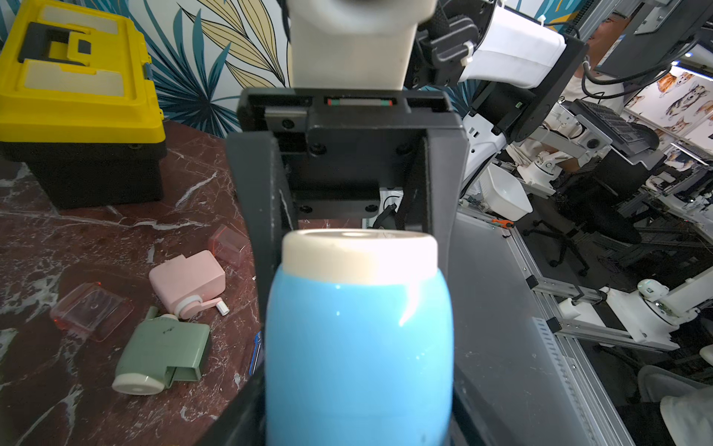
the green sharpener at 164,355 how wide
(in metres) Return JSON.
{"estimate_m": 0.087}
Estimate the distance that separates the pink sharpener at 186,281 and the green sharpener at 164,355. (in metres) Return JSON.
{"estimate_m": 0.093}
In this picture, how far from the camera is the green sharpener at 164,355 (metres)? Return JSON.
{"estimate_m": 0.288}
